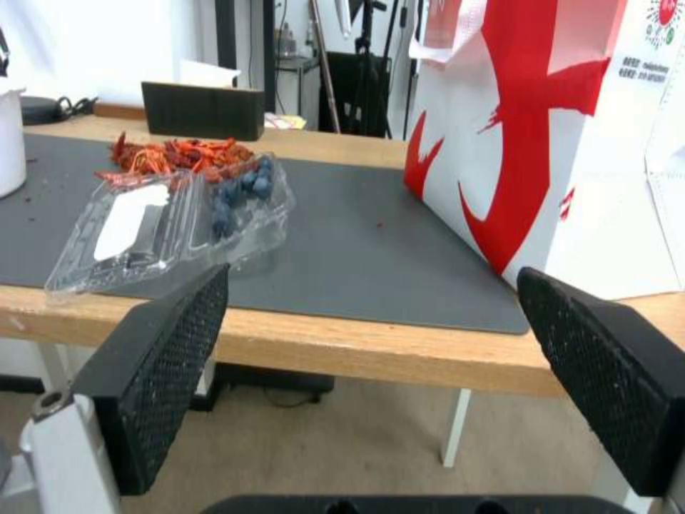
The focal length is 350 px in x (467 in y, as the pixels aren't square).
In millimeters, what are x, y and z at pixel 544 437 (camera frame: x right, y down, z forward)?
(722, 481, 1250)

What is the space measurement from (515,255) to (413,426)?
101.1 centimetres

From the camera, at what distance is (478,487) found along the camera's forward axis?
1.083 meters

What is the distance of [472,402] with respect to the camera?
1346 millimetres

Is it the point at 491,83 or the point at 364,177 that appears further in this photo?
the point at 364,177

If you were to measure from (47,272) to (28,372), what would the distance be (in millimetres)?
1221

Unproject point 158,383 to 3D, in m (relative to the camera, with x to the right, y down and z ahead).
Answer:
(-0.042, 0.021, 0.077)

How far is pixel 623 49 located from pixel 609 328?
250 millimetres

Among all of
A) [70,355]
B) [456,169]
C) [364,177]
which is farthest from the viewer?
[70,355]

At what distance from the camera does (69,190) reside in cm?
44.6

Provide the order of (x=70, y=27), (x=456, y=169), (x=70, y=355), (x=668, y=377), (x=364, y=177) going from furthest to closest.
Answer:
1. (x=70, y=355)
2. (x=70, y=27)
3. (x=364, y=177)
4. (x=456, y=169)
5. (x=668, y=377)

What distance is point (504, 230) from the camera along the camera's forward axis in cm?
34.1

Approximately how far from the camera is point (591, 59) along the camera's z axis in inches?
9.93

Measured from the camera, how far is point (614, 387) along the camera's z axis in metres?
0.079

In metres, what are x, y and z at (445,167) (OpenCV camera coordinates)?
(0.122, -0.085, 0.421)

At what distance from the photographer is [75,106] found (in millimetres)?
770

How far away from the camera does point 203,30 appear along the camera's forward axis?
96.8cm

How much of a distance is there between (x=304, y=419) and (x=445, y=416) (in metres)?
0.518

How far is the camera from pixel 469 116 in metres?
0.369

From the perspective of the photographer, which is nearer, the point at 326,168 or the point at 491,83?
the point at 491,83

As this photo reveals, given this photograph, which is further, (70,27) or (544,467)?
(544,467)

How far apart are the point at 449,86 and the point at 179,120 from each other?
1.842 ft

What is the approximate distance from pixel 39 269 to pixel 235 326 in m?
0.196
